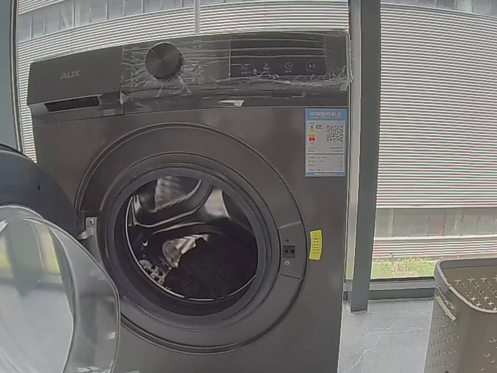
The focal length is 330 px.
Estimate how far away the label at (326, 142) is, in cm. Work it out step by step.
Physical span ≈ 10.8 cm
Edge pixels: (326, 108), (326, 176)
Span in the image = 176 - 108 = 68 px
Depth = focal length * physical span / span in the image = 330 * 10.8 / 68 = 52.4 cm
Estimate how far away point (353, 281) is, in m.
1.143
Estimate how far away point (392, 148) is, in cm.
112.3
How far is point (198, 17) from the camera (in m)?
1.026
